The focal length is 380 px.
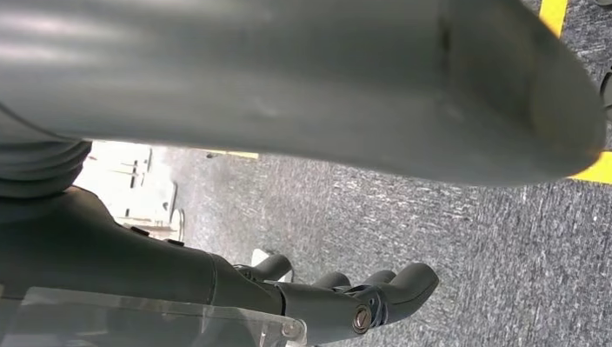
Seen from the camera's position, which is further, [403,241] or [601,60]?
[403,241]

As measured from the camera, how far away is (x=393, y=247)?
94.9cm

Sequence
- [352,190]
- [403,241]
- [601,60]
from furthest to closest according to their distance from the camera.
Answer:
[352,190]
[403,241]
[601,60]

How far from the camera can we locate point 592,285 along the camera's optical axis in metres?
0.538

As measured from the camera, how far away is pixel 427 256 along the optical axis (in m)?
0.843

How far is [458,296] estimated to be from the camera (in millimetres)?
748

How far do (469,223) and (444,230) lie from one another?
70 millimetres

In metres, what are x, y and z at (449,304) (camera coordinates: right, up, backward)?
(0.303, -0.277, -0.762)

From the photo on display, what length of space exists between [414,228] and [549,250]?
12.86 inches

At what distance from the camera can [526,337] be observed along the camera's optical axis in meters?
0.610

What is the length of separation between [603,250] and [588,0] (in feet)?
1.402

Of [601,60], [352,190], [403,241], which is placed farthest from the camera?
[352,190]

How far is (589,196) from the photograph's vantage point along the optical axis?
56.6 centimetres

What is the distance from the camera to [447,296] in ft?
2.531

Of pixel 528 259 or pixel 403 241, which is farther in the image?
pixel 403 241

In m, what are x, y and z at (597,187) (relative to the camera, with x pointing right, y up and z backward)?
(0.459, -0.022, -0.558)

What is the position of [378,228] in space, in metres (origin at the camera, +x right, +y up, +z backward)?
(0.200, -0.151, -1.014)

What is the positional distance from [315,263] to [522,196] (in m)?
0.772

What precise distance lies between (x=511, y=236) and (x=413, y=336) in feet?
1.104

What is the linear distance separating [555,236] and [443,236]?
0.791 ft

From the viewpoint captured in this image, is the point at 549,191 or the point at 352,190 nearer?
the point at 549,191

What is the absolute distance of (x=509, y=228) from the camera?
0.675m

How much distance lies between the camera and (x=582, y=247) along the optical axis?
0.562 m
